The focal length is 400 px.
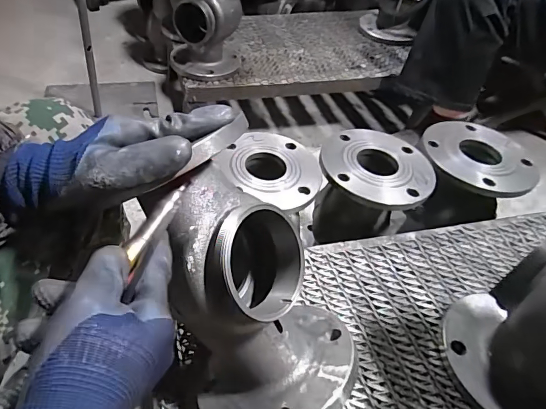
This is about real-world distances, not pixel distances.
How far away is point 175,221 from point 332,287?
0.343 meters

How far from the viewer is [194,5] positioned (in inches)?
32.60

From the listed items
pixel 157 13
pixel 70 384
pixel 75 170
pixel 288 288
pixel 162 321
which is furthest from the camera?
pixel 157 13

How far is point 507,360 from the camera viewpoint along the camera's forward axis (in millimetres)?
550

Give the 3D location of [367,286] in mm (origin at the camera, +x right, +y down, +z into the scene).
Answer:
(127, 114, 644)

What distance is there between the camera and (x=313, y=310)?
0.513 metres

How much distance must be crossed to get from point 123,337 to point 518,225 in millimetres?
714

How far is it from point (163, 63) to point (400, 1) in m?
0.726

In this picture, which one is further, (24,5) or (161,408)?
(24,5)

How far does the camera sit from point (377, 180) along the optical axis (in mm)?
677

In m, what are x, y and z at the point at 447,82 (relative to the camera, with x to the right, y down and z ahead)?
(0.376, -0.280, 0.982)

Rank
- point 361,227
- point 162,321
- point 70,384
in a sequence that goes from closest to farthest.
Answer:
point 70,384 < point 162,321 < point 361,227

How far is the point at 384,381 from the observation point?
1.830 ft

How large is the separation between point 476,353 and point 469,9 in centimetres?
65.3

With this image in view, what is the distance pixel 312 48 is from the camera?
1.113 meters

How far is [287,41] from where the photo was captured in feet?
3.692

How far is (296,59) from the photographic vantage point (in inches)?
41.87

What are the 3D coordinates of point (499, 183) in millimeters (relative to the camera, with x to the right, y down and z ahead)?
(338, -39, 715)

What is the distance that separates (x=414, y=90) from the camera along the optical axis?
3.320 ft

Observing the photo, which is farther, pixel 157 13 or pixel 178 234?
pixel 157 13

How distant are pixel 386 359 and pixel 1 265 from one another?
47.2cm

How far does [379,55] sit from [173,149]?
3.243ft

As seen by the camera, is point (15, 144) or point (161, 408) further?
point (161, 408)
